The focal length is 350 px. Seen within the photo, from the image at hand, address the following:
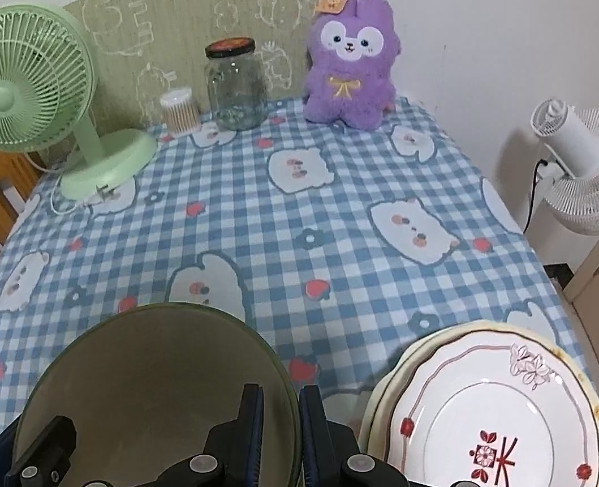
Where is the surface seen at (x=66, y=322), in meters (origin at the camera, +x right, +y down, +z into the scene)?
(-0.245, 0.073, 0.300)

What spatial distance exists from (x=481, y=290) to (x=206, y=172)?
0.361 meters

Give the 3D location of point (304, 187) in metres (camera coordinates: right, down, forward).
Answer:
(0.006, -0.067, 0.414)

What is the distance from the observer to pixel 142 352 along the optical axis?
0.491 ft

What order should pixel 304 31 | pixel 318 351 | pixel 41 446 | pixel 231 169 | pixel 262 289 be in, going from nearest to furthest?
1. pixel 41 446
2. pixel 318 351
3. pixel 262 289
4. pixel 231 169
5. pixel 304 31

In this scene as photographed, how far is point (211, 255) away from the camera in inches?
13.76

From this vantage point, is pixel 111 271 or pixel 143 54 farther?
pixel 143 54

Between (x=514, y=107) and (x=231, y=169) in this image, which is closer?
(x=231, y=169)

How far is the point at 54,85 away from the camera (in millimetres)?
288

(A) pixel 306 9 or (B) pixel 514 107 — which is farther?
(B) pixel 514 107

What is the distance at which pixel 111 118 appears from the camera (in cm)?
54.1

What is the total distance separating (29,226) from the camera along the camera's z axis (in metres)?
0.417

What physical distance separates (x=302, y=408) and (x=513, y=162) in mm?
875

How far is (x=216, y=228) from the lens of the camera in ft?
1.233

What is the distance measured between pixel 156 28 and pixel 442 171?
0.479m

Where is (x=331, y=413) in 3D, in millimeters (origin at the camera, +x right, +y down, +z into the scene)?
(25, 125, 236)

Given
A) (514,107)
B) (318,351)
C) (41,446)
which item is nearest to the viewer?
(41,446)

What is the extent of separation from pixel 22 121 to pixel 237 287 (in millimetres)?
333

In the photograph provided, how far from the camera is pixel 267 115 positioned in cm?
55.0

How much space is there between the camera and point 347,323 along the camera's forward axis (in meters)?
0.289

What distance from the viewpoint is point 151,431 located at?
0.144 m

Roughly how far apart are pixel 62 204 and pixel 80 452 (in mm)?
450

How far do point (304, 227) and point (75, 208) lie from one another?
1.079 ft
